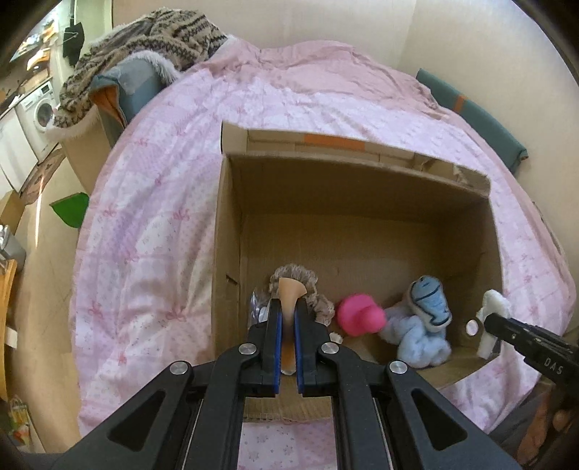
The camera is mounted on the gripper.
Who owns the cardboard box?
Can't tell from the photo.
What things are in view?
An open cardboard box holding a pink round item, a light blue plush and a grey-brown bundle, on a bed with a pink sheet, with a gripper in front.
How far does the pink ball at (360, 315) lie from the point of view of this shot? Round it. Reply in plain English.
I'd say 0.20 m.
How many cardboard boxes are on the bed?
There is one cardboard box on the bed.
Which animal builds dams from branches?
The beaver.
